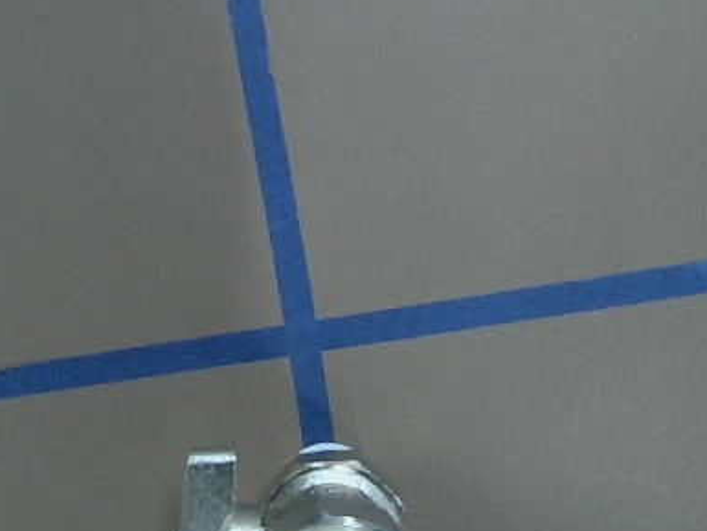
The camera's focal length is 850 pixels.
Input: Where along the depth axis is the spot at pixel (x=628, y=311), counting from the camera, in cm? Roughly is fine.
Output: 27 centimeters.
Input: What's the distance to the spot at pixel (x=542, y=85) from the camera position, in cm? Roughly is fine.
Output: 26 centimeters.
Input: Say whether the spot at pixel (x=625, y=158) is located less than 10 centimeters from the camera that shot this. Reply YES or NO.
Output: NO.
